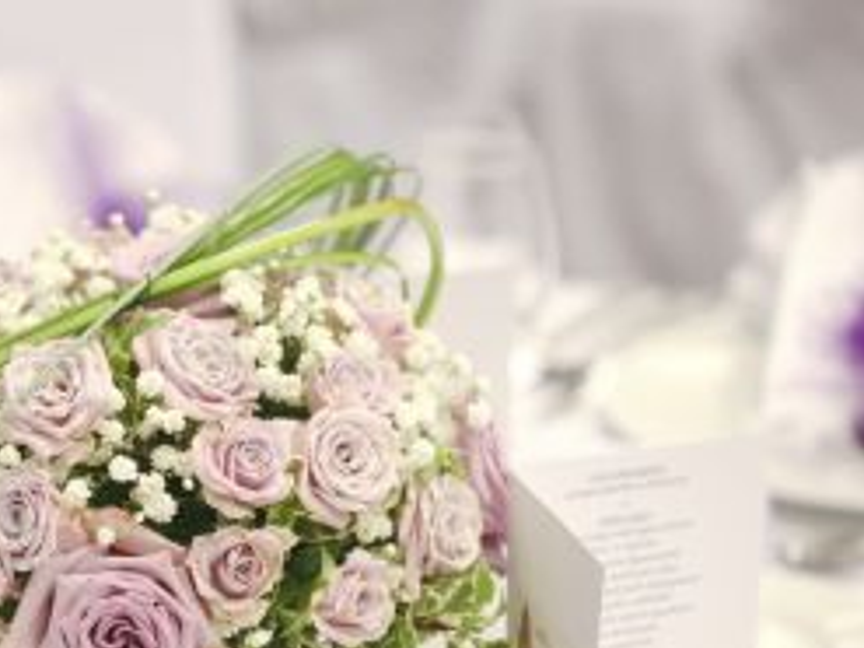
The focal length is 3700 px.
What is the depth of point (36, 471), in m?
1.484
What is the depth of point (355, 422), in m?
1.494
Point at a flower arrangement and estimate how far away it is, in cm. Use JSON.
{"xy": [183, 492], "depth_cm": 150.2}
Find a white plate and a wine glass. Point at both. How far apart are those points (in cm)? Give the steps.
White plate: pixel (680, 383), depth ≈ 217.5 cm
Wine glass: pixel (494, 208), depth ≈ 218.9 cm
Offset across the image ≈ 15.0 cm
Depth offset = 218.9 - 217.5 = 1.4 cm
Straight-line distance = sqrt(offset across the image^2 + depth offset^2) = sqrt(15.0^2 + 1.4^2) = 15.1 cm
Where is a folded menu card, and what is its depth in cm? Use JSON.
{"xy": [648, 639], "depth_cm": 161.5}
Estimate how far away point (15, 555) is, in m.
1.481
